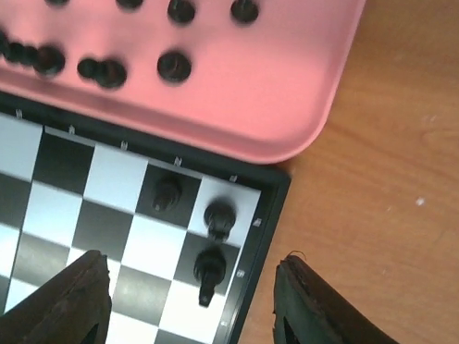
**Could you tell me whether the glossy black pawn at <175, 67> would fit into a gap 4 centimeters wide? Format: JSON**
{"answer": true}

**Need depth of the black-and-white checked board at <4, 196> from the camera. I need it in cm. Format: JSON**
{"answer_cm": 21.6}

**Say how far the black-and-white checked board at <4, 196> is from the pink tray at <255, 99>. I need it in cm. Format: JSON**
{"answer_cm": 16.0}

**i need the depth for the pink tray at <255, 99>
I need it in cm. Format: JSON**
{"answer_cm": 20.7}

